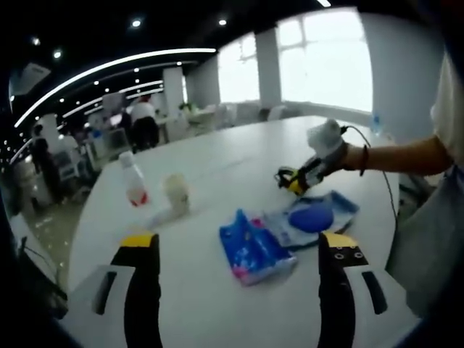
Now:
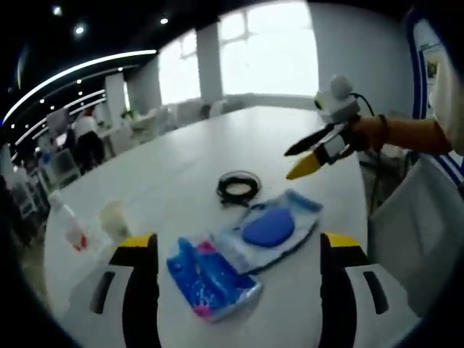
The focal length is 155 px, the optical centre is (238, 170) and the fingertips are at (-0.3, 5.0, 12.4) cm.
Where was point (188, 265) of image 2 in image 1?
[239, 233]
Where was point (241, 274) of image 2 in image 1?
[283, 247]
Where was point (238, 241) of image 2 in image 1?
[284, 223]
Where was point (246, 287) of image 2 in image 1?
[282, 259]
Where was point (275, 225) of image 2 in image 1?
[316, 217]
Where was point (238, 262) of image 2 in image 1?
[282, 237]
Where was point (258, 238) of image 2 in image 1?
[301, 224]
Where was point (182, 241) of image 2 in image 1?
[240, 212]
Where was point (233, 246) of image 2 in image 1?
[280, 225]
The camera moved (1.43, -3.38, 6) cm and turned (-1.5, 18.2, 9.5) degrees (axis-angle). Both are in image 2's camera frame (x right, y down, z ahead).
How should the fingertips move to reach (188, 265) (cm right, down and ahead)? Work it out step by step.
Match in image 1: (239, 233)
Lens distortion: too large to triangulate
Depth by eye ≈ 19.9 cm
Right of the camera ≈ -7.7 cm
Down from the camera ≈ 14.9 cm
From the fingertips = (right, down, depth) - fingertips = (-7.7, 14.9, 19.9) - (-0.3, 5.0, 12.4) = (-7.4, 9.9, 7.5) cm
Between the fingers? no
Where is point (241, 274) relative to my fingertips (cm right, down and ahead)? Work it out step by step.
Match in image 1: (283, 247)
Lens distortion: too large to triangulate
Depth by eye ≈ 18.5 cm
Right of the camera ≈ 0.5 cm
Down from the camera ≈ 14.9 cm
From the fingertips = (right, down, depth) - fingertips = (0.5, 14.9, 18.5) - (-0.3, 5.0, 12.4) = (0.8, 9.9, 6.1) cm
Between the fingers? no
